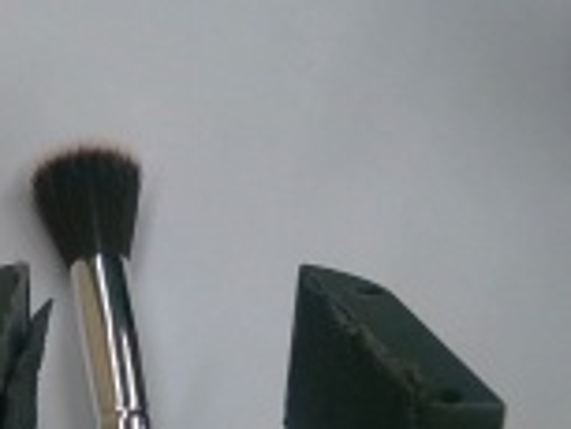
farther item, pixel <173, 337> vs pixel <371, 27> = pixel <371, 27>
the brush @ <106, 318> depth value (inches) = 6.8
closer: pixel <274, 184> or pixel <72, 307> = pixel <72, 307>
